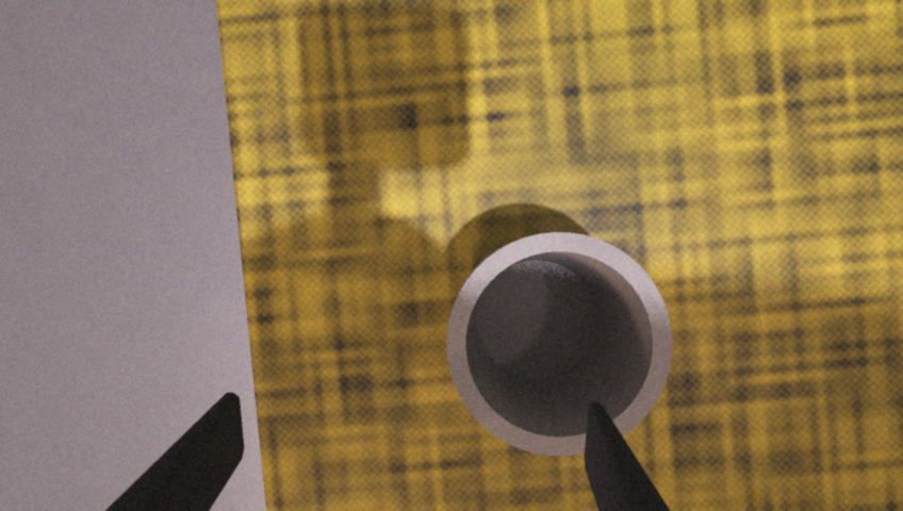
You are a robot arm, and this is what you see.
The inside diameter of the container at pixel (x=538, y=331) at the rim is 4.8 centimeters.
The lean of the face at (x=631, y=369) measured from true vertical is 1°.
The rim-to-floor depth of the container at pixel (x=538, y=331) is 4.9 centimeters.
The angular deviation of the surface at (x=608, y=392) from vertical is 2°.
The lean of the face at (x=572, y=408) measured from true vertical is 3°.
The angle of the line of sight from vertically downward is 2°.
